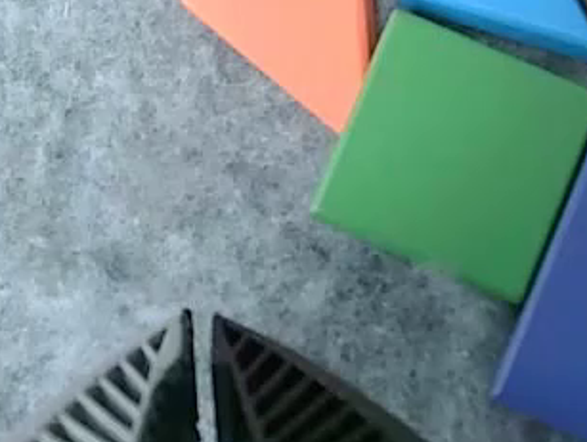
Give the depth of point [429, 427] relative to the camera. ~13.1 cm
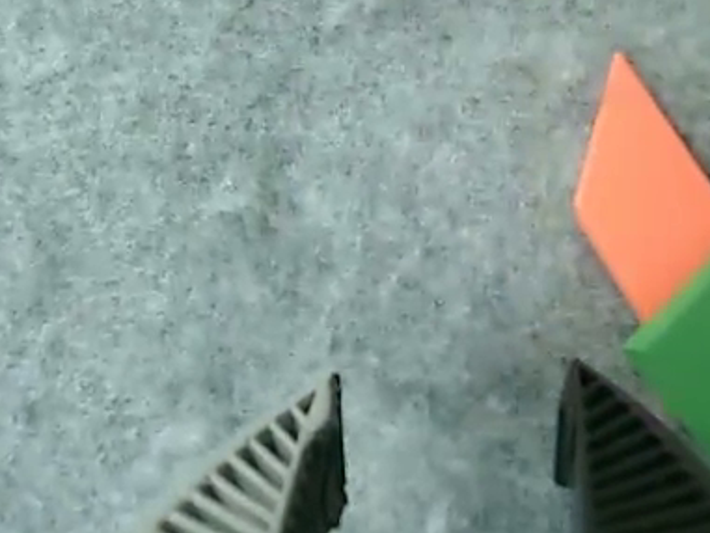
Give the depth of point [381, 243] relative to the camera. ~15.5 cm
